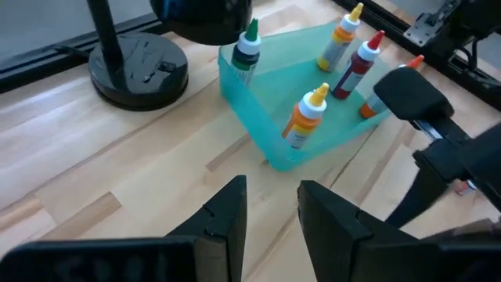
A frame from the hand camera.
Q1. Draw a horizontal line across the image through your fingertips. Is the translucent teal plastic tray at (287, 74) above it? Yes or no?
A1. yes

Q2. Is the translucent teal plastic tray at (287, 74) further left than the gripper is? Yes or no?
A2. no

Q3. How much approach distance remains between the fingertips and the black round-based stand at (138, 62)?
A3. roughly 256mm

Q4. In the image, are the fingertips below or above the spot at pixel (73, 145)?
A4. below

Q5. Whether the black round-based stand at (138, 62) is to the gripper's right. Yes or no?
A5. no

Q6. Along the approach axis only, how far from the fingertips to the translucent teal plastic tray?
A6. roughly 350mm

